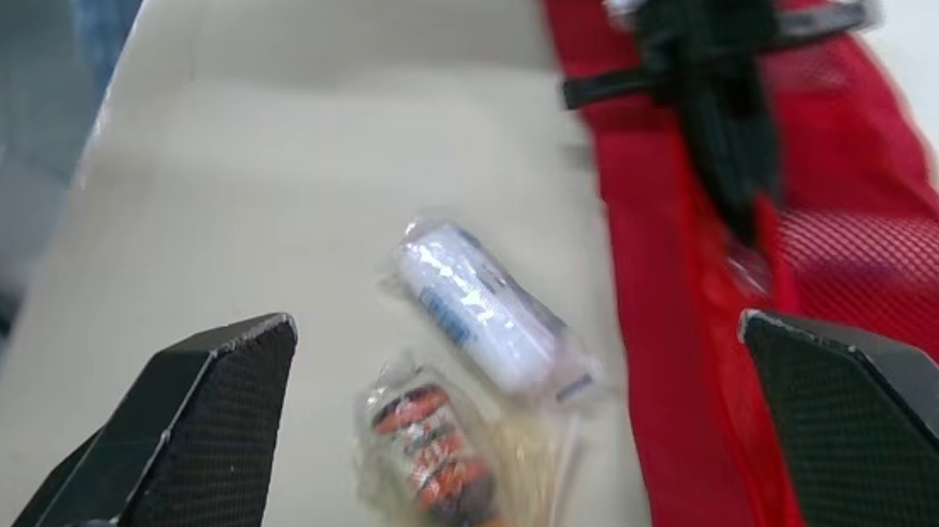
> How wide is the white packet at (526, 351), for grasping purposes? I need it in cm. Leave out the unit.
3.1
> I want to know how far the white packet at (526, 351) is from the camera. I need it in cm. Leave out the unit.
23.2
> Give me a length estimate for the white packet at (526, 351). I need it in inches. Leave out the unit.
3.7
